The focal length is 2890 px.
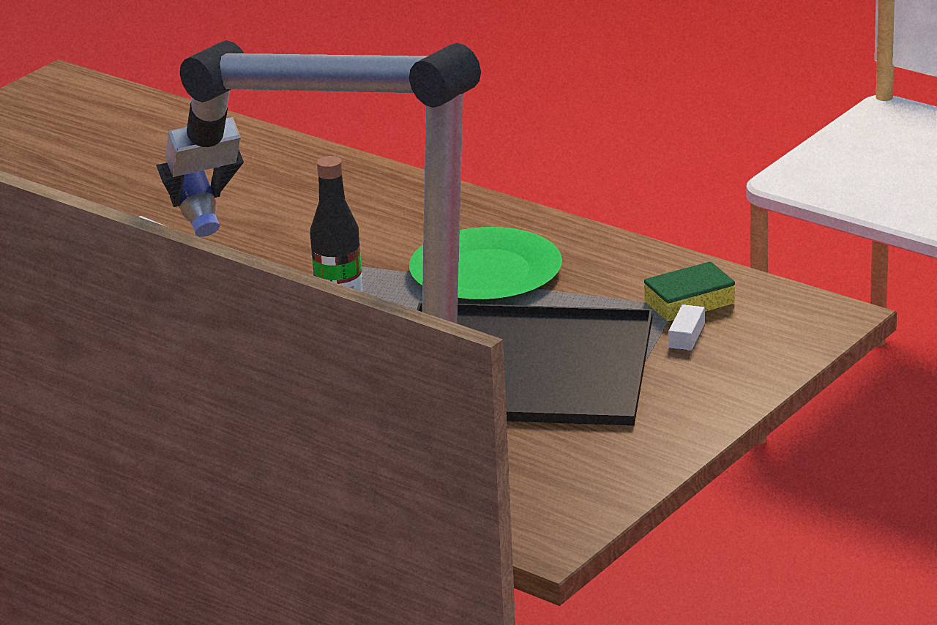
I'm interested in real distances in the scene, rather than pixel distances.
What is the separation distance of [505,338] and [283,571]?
20.18 inches

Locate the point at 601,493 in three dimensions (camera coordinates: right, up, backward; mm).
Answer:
(150, -204, -3266)

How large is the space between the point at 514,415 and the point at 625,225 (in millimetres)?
1990

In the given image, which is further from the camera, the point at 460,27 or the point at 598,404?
the point at 460,27

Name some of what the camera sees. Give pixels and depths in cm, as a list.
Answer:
- box (687, 327): 353.9 cm
- bottle (199, 204): 337.7 cm

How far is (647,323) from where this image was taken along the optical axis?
3.596 metres

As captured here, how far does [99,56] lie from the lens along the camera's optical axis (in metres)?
6.146

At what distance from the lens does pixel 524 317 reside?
3621 mm

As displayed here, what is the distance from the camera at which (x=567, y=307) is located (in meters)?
3.618

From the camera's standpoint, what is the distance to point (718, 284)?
3.613 metres

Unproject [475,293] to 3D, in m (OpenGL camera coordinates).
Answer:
(0.009, 0.024, -3.663)

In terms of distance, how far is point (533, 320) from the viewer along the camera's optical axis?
142.32 inches

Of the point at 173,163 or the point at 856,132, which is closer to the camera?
the point at 173,163

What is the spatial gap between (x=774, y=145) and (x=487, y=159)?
559 millimetres

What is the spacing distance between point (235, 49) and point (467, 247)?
69.0cm

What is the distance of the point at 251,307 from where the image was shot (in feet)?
10.029

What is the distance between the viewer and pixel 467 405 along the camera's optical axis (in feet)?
9.561

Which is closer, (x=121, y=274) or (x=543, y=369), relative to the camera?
(x=121, y=274)
